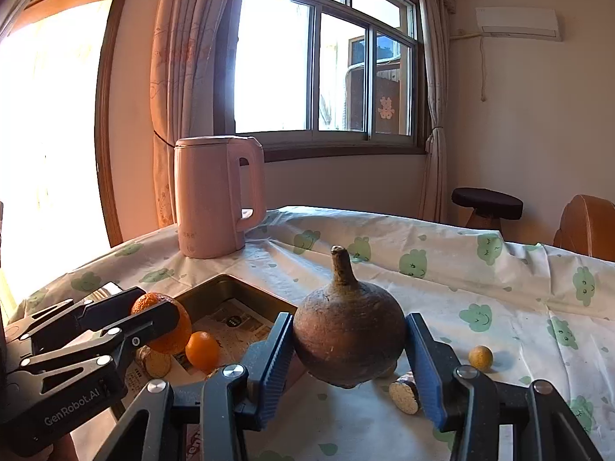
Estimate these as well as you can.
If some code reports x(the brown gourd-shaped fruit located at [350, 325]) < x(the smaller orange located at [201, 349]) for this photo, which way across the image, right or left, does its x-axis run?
left
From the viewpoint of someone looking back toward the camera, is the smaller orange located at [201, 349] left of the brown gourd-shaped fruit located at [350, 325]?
no
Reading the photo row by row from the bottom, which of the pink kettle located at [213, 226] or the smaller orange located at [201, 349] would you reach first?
the smaller orange
